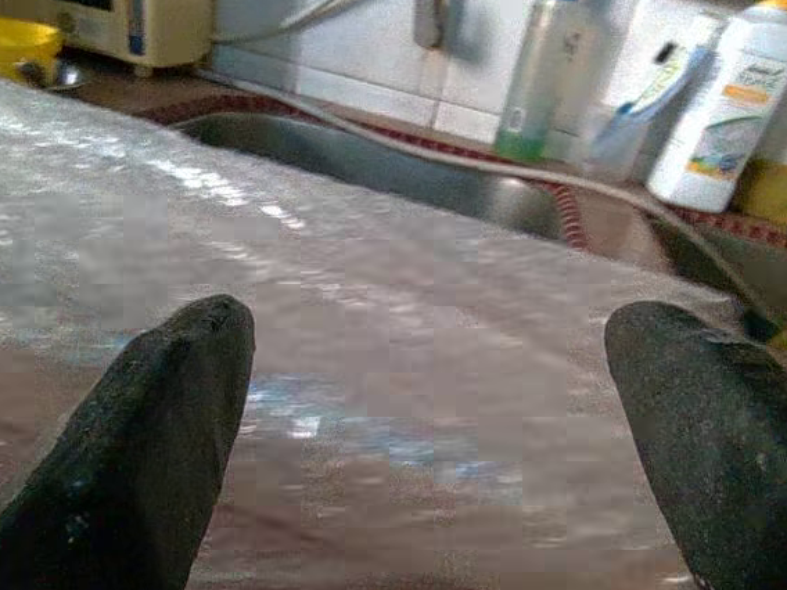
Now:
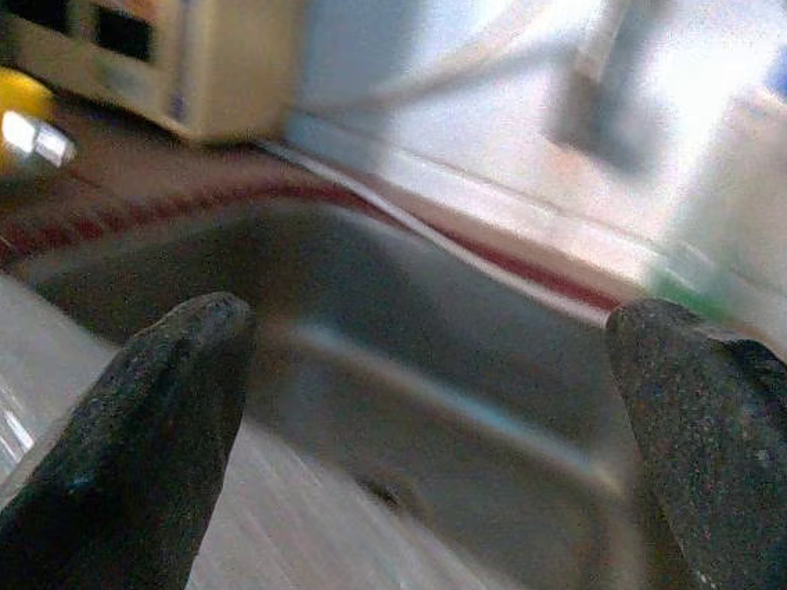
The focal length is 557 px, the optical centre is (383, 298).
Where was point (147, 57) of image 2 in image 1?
[103, 5]
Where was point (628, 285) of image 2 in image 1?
[482, 144]
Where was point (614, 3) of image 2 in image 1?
out of view
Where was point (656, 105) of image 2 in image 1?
[482, 14]
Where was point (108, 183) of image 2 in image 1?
[106, 103]
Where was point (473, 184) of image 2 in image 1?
[365, 87]
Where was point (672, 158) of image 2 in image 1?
[499, 50]
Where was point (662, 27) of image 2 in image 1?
out of view
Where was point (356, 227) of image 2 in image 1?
[285, 126]
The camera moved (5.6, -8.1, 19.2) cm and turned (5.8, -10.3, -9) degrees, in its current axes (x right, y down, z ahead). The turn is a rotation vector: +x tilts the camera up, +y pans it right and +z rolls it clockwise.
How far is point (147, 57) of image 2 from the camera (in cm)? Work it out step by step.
Match in image 1: (103, 5)
Lens distortion: small
Without the rotation = (103, 5) rotated by (-5.8, 10.3, 9) degrees = (267, 61)
Shift in x = 267 - 147 = 120 px
Pixels from centre = 267 - 383 = -116 px
Depth = (focal length · move right - pixels from centre · move ahead) / shift = (557 · 5.6 - (-116) · 19.2) / 120 = (3119.2 - (-2227.2)) / 120 = 5346.4 / 120 = 44.6 cm
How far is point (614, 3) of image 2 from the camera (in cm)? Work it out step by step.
Match in image 1: out of view, so can't triangulate
Depth ≈ 42.8 cm
